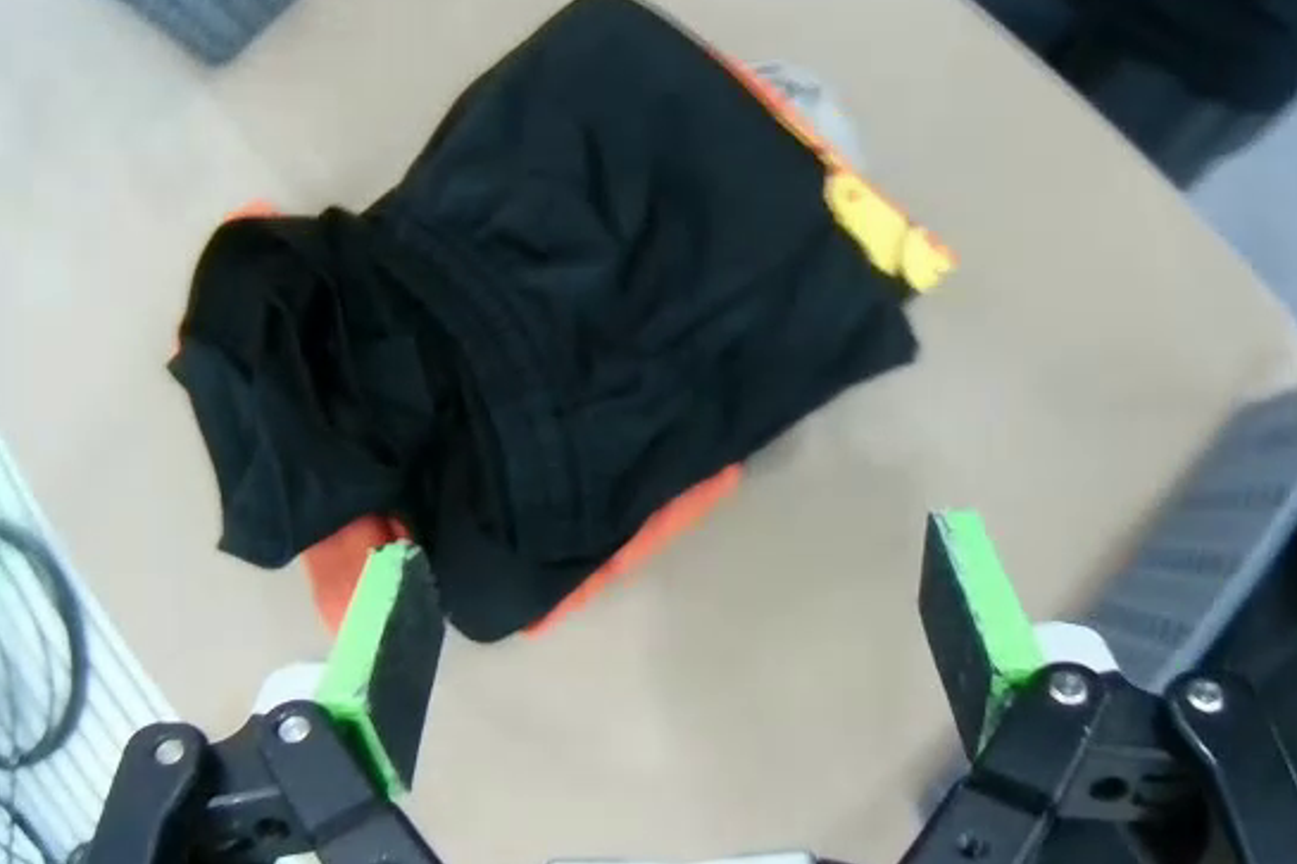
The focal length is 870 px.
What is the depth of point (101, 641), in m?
0.52
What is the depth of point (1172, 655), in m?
0.27
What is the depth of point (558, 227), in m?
0.32
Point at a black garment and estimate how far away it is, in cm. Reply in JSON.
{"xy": [605, 289], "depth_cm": 31.3}
